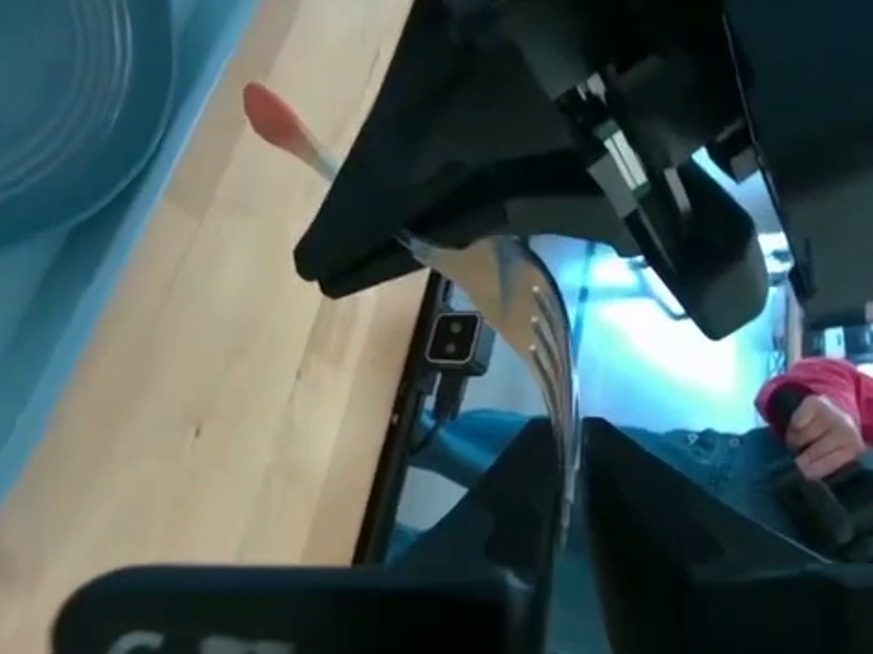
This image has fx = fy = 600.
Question: How should the jaws travel relative to themselves to get to the plate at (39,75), in cm? Round it. Write numbers in words.
Answer: Twenty-two centimetres left; eight centimetres up; nineteen centimetres forward.

Question: how much further forward from fingertips to the tray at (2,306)
Answer in cm. Round it. Write numbers in words.
Answer: Fifteen centimetres.

Question: Horizontal alignment with the tray requires moving which way, left or right?
Answer: Left.

